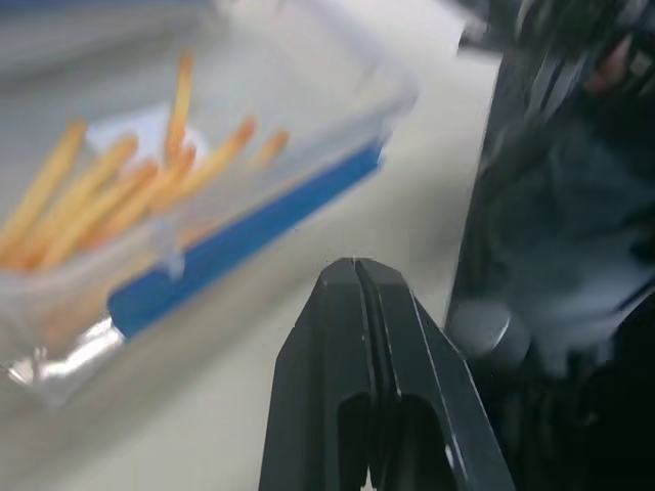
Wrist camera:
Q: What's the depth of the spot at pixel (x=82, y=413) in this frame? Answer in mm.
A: 150 mm.
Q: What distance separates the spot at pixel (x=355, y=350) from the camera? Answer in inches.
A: 2.5 in.
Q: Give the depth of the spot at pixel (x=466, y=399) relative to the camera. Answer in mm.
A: 60 mm.
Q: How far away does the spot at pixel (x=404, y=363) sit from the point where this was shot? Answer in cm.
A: 6.2 cm.
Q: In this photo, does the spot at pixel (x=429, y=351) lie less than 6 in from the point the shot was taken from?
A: Yes.
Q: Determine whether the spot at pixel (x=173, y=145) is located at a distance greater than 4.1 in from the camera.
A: Yes.
